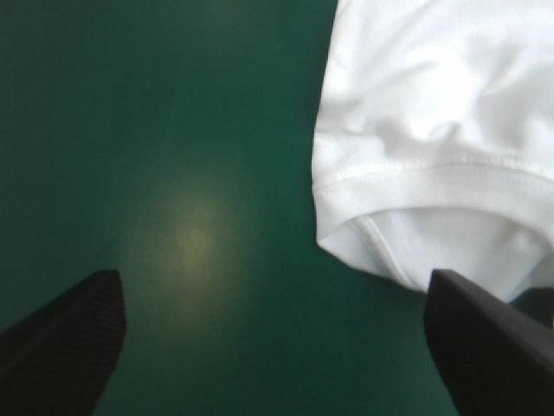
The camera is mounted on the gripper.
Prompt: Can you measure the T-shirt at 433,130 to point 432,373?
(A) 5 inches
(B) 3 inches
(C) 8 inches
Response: A

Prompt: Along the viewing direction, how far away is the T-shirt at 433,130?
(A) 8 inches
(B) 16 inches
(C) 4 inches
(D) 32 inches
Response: A

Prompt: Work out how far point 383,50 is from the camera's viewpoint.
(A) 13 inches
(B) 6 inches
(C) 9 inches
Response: C

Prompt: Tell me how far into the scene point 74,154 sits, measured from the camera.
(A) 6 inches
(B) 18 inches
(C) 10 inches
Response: C

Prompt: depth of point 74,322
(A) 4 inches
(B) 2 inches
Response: A

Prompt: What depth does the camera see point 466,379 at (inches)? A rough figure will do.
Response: 4 inches.

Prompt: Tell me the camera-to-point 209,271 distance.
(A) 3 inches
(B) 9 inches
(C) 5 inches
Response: B

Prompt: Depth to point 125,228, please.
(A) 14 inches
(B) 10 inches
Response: B

